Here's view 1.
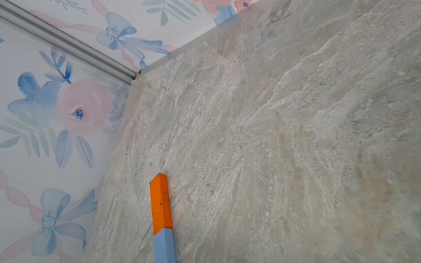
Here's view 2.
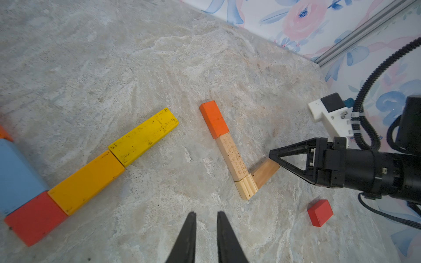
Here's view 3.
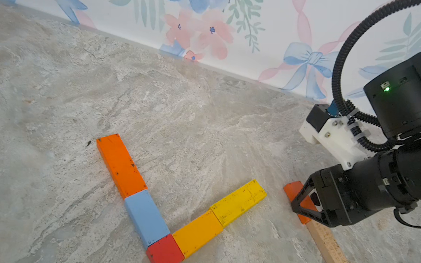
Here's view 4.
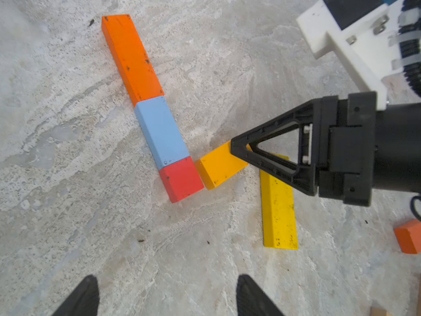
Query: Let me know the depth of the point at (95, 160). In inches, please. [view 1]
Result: 27 inches.
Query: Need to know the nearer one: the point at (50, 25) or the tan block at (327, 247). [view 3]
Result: The tan block at (327, 247).
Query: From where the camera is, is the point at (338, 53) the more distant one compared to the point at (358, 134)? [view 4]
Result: Yes.
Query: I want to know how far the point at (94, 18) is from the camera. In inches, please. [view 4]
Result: 8 inches.
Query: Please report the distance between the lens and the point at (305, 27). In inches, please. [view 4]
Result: 7 inches.
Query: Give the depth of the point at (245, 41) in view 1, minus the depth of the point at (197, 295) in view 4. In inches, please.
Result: 8 inches.
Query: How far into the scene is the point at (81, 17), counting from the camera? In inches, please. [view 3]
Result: 20 inches.
